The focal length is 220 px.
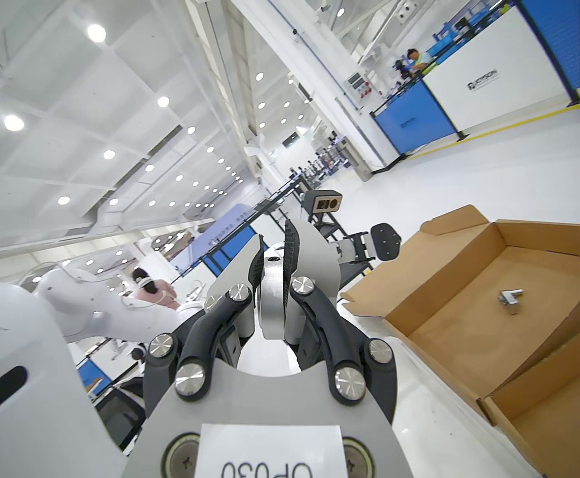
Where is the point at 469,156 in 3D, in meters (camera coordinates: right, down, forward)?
(2.160, -0.879, 2.176)

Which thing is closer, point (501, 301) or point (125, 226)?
point (501, 301)

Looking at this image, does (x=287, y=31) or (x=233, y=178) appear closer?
(x=287, y=31)

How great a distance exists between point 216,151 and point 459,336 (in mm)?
6109

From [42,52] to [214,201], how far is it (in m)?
4.165

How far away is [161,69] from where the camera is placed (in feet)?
10.431

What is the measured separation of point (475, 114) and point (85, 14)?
4.378 metres

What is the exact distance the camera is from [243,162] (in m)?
5.835

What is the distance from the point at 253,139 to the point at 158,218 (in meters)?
3.291

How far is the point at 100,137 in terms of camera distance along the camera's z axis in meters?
3.366

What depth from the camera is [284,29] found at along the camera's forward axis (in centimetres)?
295.8

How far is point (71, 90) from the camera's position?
8.433 feet

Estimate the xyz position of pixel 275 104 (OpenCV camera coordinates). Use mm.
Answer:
(107, -3236, 5237)

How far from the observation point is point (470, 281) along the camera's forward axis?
0.428 meters

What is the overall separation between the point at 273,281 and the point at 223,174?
6.148 metres

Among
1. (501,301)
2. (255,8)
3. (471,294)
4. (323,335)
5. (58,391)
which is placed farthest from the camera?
(255,8)

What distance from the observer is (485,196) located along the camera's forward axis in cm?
157.4

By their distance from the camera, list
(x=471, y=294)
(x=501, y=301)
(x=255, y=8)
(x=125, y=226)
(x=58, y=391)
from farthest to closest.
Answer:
(x=125, y=226) > (x=255, y=8) > (x=471, y=294) > (x=501, y=301) > (x=58, y=391)

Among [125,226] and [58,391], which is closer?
[58,391]

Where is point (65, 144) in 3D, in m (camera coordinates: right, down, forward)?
(-2.922, -1.347, 3.074)

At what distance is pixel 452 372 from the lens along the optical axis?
325mm

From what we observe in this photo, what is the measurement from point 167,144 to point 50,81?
2202mm

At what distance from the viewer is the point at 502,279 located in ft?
1.238
